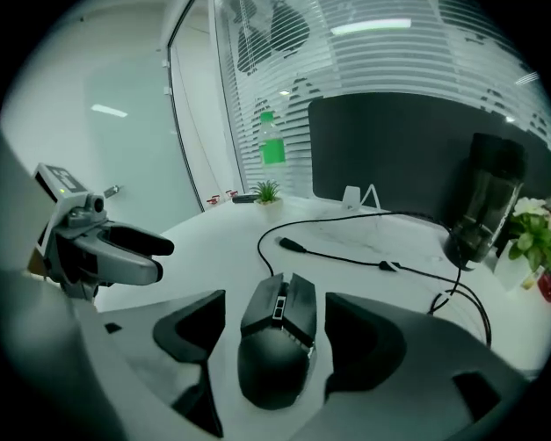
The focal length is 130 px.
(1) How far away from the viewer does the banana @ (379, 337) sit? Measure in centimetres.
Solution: not in view
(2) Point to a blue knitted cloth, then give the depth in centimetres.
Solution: not in view
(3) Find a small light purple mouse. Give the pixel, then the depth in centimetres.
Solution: no small light purple mouse in this image
(4) Where in the image can you see a mouse?
Solution: (278, 347)
(5) Report the point-to-point distance between the spot at pixel (315, 174) and the spot at pixel (305, 227). Measure in centimetres.
Solution: 15.0cm
